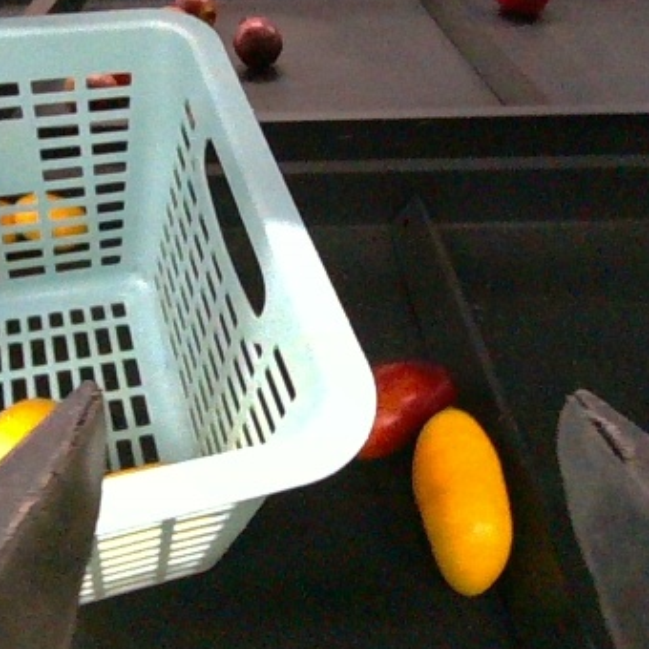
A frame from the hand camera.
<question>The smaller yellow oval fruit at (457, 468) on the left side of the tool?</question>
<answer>nope</answer>
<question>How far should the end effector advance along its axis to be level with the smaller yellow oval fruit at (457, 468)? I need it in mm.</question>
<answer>Still 285 millimetres.</answer>
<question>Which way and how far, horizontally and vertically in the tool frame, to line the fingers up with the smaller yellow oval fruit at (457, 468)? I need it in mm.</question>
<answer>Go 115 millimetres right and 311 millimetres down.</answer>
